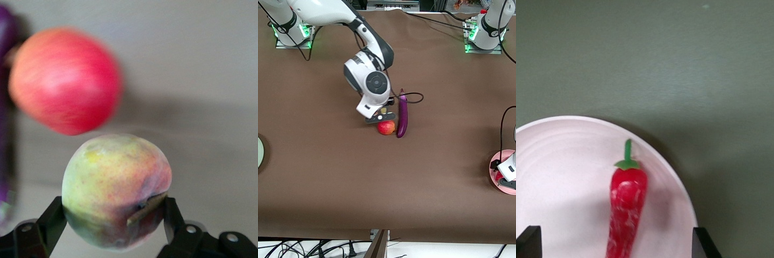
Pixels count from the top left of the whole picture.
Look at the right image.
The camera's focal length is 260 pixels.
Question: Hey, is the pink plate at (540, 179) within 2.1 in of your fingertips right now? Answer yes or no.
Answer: No.

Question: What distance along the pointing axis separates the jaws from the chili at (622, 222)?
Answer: 1.2 in.

